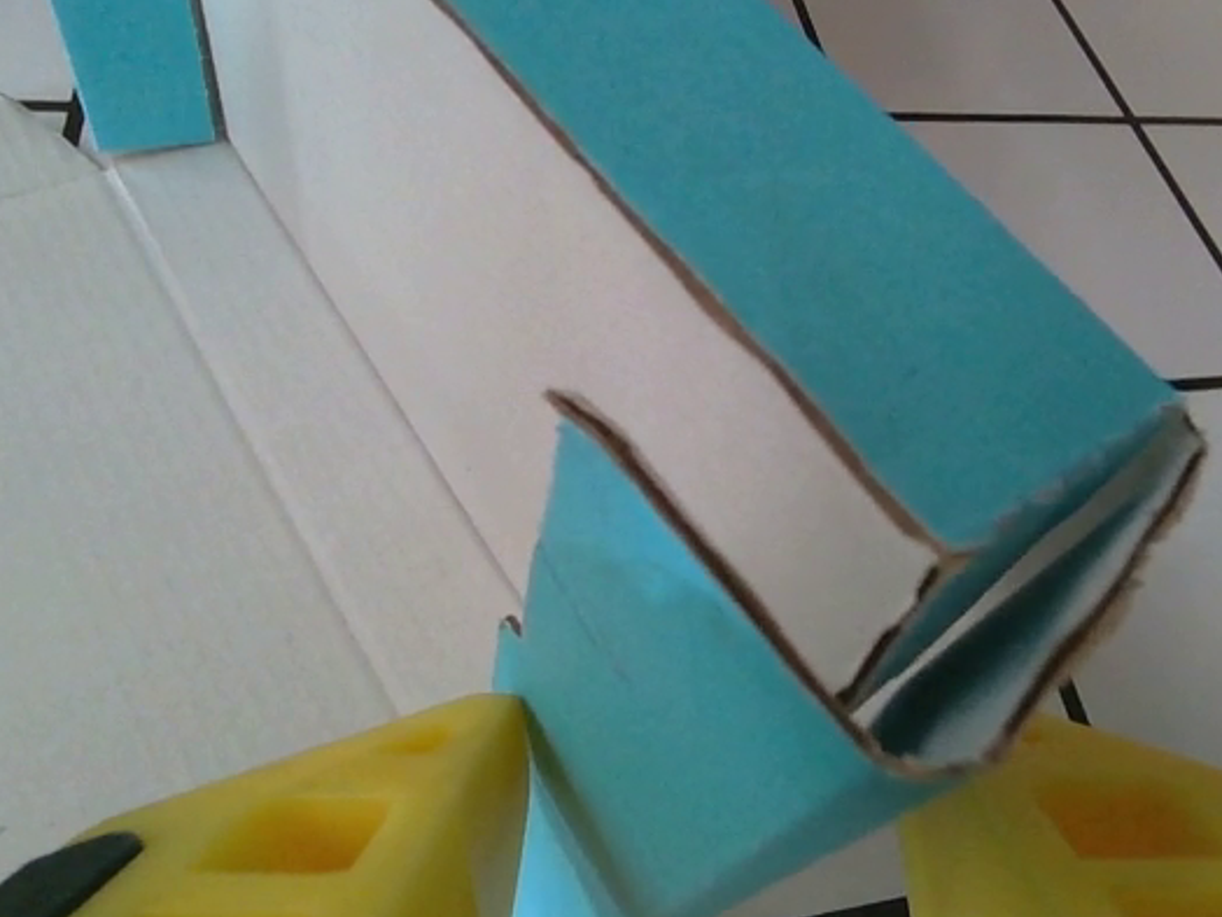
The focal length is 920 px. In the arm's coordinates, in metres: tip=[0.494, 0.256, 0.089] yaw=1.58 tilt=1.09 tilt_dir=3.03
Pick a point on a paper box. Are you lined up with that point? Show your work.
Paper box: at (868, 474)
Where the gripper would land if lowered straight down: (705, 737)
Offset right in the image ≈ -0.003 m
Offset up in the image ≈ -0.002 m
Image right, in the arm's axes = (cos(yaw), sin(yaw)) = (cos(1.58), sin(1.58)) = (-0.009, 1.000)
Image up, in the arm's axes = (-sin(yaw), cos(yaw)) = (-1.000, -0.009)
Move = offset right × image right + offset up × image up = -0.003 × (-0.009, 1.000) + (-0.002) × (-1.000, -0.009) = (0.002, -0.003) m
Target = tip + move = (0.494, 0.256) + (0.002, -0.003) = (0.496, 0.253) m
Distance to move = √(0.002² + (-0.003)²) = 0.004 m
Lined up (within 0.02 m)? 0.004 < 0.02, so yes
